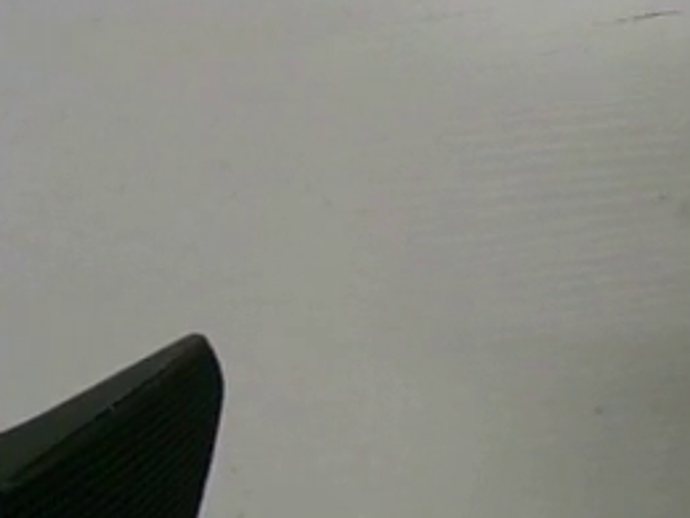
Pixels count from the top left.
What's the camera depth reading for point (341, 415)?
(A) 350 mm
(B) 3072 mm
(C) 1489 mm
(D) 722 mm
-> (A)
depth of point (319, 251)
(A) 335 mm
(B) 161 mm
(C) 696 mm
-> (A)
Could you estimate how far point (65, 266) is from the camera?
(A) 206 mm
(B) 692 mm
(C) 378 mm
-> (C)
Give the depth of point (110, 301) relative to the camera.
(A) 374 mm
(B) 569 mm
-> (A)
